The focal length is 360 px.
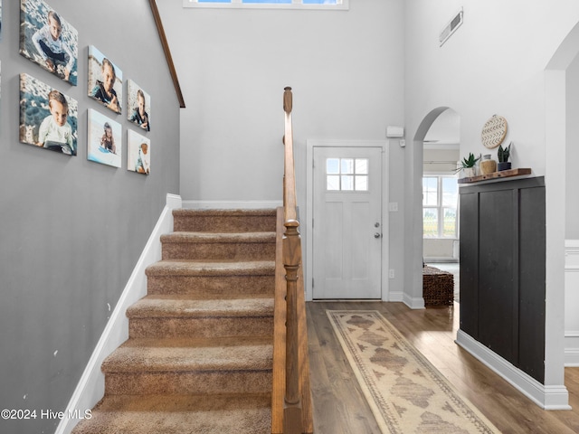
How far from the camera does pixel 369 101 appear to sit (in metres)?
4.53

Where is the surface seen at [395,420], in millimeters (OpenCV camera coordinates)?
(594, 1140, 1999)

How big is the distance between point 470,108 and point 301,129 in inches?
79.7

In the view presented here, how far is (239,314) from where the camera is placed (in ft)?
6.73

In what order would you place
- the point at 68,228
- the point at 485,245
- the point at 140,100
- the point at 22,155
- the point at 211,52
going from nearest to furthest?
1. the point at 22,155
2. the point at 68,228
3. the point at 140,100
4. the point at 485,245
5. the point at 211,52

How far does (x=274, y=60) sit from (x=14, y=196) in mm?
3771

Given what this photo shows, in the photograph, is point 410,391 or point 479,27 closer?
point 410,391

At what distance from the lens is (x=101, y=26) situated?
1.87 meters

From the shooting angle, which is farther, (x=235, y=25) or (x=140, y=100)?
(x=235, y=25)

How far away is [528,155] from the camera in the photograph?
233cm

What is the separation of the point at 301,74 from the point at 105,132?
10.2 ft

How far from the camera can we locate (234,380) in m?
1.81

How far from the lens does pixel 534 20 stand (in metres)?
2.28

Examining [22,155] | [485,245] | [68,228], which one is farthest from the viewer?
[485,245]

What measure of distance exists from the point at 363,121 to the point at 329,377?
3.16m

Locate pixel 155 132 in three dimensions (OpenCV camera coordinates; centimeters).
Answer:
(-99, -62, 263)

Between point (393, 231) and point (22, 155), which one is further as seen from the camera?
point (393, 231)

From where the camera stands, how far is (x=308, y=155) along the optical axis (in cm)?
449

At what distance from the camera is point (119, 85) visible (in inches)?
80.5

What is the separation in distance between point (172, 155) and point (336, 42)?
270cm

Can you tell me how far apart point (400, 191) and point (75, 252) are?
3844 millimetres

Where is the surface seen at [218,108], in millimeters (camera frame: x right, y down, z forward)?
(-870, -1335, 4383)

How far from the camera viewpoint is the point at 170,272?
2.32 metres
